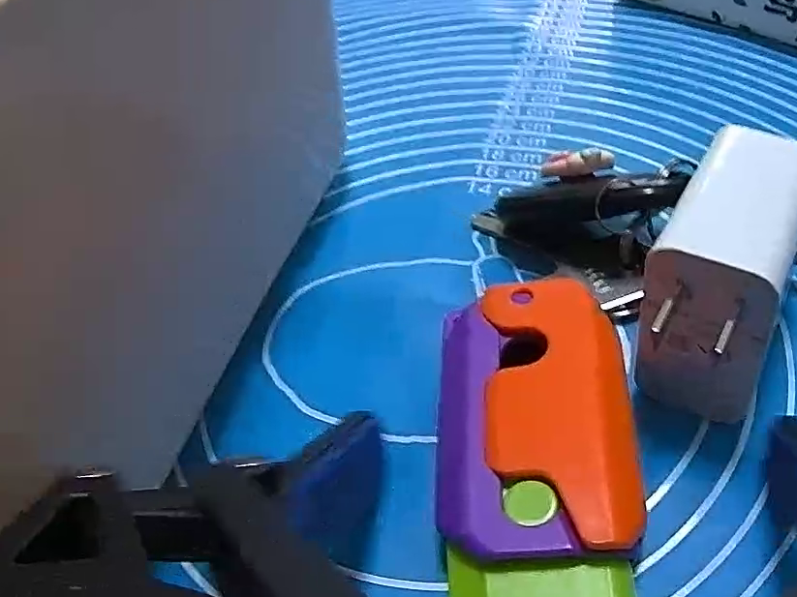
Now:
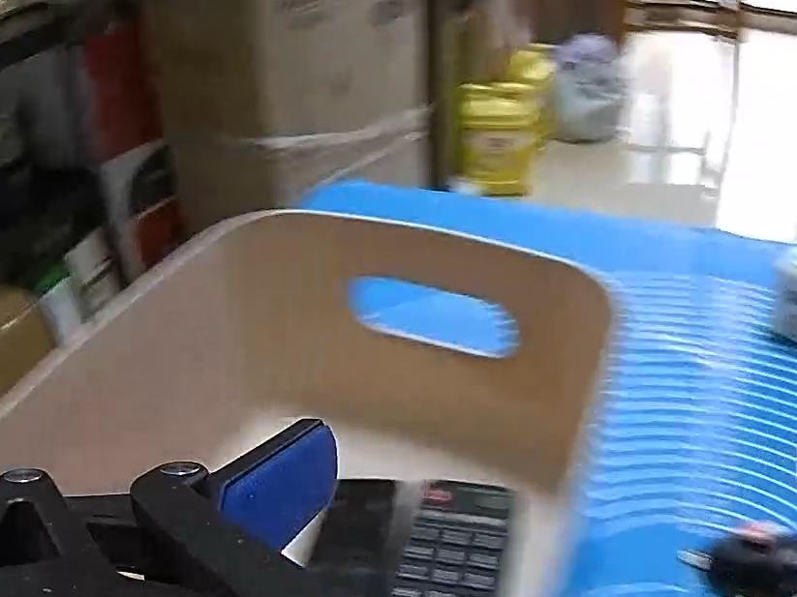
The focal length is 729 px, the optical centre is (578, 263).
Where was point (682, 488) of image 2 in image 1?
[485, 145]
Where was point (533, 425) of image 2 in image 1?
hidden
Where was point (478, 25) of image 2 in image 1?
out of view
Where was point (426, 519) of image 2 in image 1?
hidden
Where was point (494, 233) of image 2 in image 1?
out of view
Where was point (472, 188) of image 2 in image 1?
hidden
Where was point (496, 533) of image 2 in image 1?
hidden
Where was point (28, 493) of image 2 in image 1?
on the gripper
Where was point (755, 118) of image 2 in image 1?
out of view
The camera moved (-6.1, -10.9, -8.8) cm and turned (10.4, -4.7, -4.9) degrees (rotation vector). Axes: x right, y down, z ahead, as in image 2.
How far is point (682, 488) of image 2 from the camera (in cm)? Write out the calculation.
Same point in image 1: (485, 145)
Lens distortion: too large to triangulate
Depth by eye ≈ 34.9 cm
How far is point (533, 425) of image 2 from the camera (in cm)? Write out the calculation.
Same point in image 1: hidden, so can't triangulate
Depth by eye ≈ 33.7 cm
